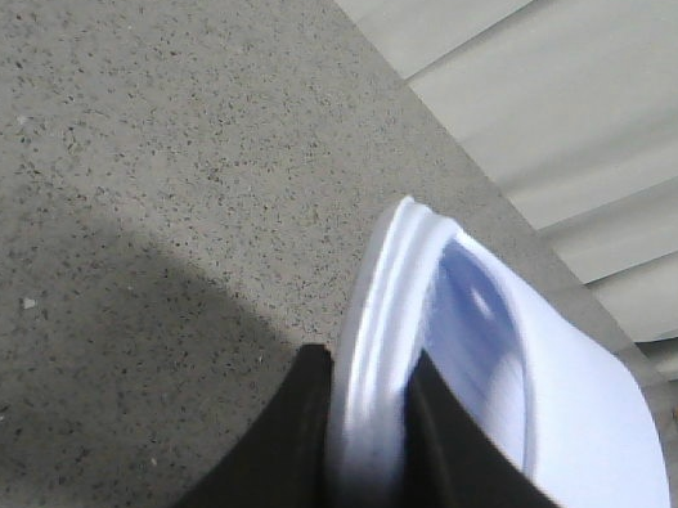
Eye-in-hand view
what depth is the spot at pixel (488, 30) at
~51.3 cm
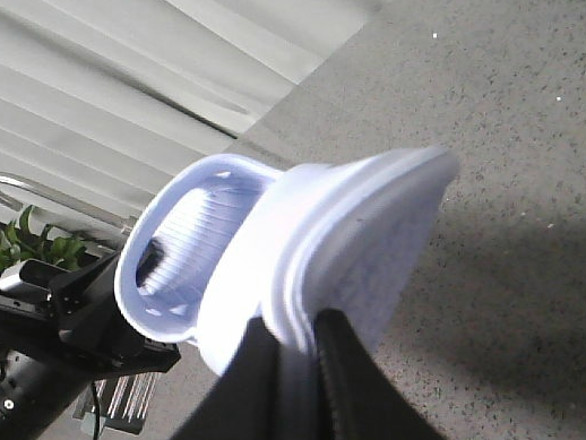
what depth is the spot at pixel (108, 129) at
~110.6 cm
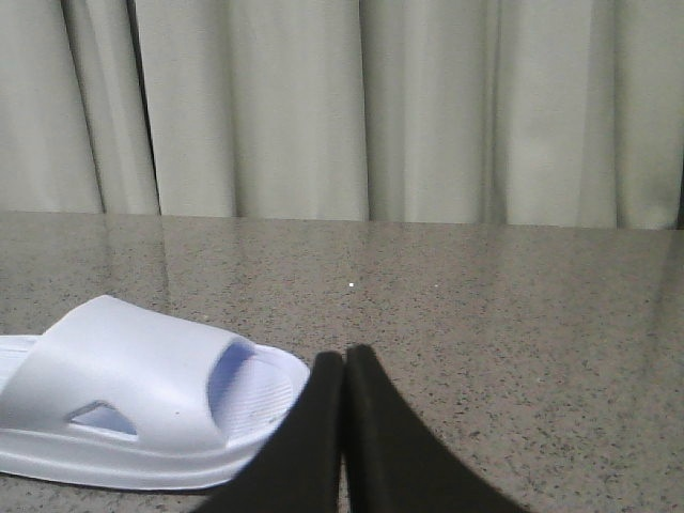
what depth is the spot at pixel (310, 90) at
~60.7 cm
